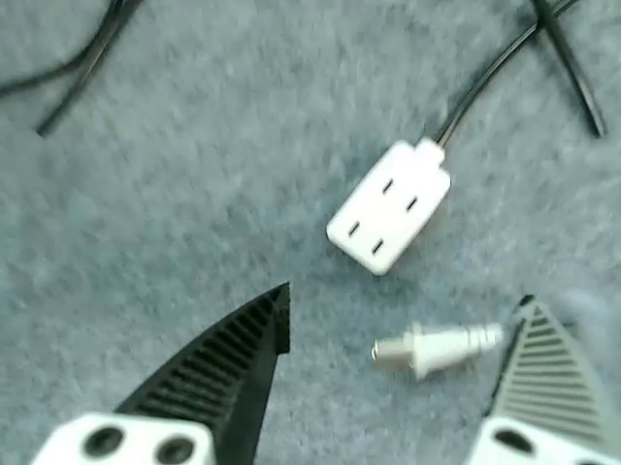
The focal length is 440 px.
the white plug seen at <438, 349> range from camera	0.178 m
range the white plug seen at <438, 349> to the white socket seen at <389, 219>	0.056 m
extra depth of the point at <178, 189> over the point at <385, 220>	0.027 m
